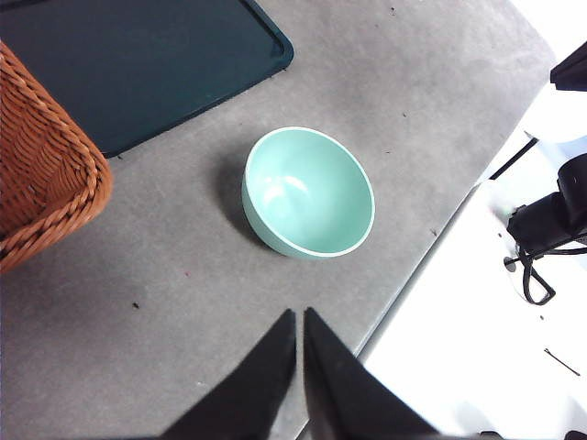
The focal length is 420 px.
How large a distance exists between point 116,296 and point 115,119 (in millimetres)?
148

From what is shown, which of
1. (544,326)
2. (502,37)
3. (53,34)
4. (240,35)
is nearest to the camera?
(53,34)

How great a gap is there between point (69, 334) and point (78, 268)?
0.149ft

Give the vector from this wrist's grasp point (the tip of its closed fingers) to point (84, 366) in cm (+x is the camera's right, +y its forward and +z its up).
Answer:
(-14.2, 15.0, -6.6)

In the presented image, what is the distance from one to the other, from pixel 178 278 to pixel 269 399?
0.858ft

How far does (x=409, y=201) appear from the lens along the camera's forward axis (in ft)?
1.553

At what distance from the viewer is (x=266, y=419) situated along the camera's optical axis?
0.246 ft

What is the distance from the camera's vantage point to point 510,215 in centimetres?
54.4

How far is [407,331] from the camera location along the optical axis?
399 mm

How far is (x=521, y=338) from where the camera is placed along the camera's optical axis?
461 millimetres

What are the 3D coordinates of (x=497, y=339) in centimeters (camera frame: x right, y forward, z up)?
(20.9, 44.5, -12.7)

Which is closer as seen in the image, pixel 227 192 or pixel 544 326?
pixel 227 192

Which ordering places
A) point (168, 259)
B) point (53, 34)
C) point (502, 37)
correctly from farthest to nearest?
point (502, 37) > point (53, 34) > point (168, 259)

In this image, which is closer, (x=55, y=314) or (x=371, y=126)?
(x=55, y=314)

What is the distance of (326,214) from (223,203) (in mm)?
99

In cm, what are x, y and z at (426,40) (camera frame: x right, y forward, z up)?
(18.9, 62.7, 27.0)

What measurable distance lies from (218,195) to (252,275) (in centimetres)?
7.7

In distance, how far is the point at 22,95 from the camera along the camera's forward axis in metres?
0.266

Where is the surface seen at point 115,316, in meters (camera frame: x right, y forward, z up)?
(-0.130, 0.293, -0.067)

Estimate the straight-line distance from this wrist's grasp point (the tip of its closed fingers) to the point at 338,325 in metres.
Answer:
0.257

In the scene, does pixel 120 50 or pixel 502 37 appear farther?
pixel 502 37

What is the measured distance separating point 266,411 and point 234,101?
38.0 centimetres

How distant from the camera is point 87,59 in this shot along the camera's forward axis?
35.9cm

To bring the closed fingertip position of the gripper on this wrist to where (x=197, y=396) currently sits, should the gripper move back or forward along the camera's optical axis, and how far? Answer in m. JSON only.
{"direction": "forward", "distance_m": 0.173}

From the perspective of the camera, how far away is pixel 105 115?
34.5 cm

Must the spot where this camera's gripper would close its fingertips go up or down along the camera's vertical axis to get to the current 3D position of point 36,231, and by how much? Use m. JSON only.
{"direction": "up", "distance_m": 0.024}

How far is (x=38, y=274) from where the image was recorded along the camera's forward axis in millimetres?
282
